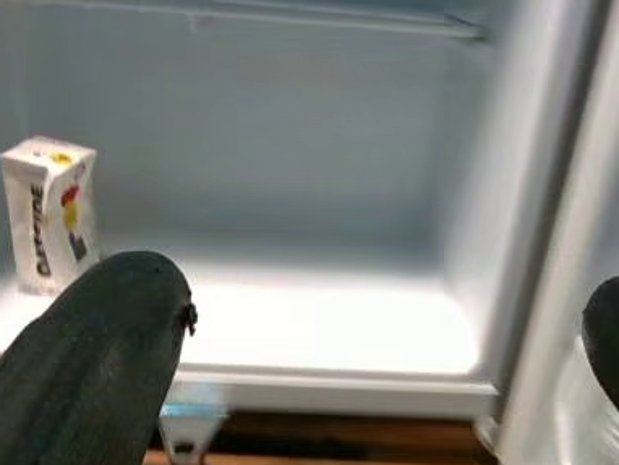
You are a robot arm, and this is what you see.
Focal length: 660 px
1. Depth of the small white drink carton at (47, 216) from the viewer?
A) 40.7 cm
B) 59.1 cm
A) 40.7 cm
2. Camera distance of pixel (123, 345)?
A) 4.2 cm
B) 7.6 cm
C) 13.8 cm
B) 7.6 cm
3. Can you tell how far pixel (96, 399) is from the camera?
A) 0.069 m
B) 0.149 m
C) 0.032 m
A) 0.069 m
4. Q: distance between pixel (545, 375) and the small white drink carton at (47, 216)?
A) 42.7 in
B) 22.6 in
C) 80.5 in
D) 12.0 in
D) 12.0 in
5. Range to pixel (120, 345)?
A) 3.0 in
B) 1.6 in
A) 3.0 in
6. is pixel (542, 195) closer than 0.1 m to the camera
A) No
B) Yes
A) No
